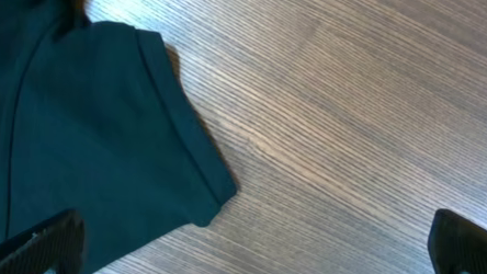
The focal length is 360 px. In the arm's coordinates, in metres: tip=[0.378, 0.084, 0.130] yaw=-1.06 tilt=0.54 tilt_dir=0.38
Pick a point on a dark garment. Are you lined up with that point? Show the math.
Dark garment: pixel (54, 124)
Spot straight below the gripper: (241, 168)
Offset right in the picture ≈ -0.114 m
Offset up in the picture ≈ 0.028 m
Picture right, in the arm's axes = (cos(yaw), sin(yaw)) = (cos(-1.06), sin(-1.06)) = (0.489, -0.872)
Picture up, in the arm's axes = (-sin(yaw), cos(yaw)) = (0.872, 0.489)
Move = offset right * picture right + offset up * picture up = -0.114 * (0.489, -0.872) + 0.028 * (0.872, 0.489) = (-0.031, 0.113) m
New position = tip + move = (0.378, 0.084) + (-0.031, 0.113) = (0.347, 0.197) m
Length of the move = sqrt((-0.031)^2 + 0.113^2) = 0.117 m
Lined up (within 0.02 m)? 0.117 >= 0.02, so no
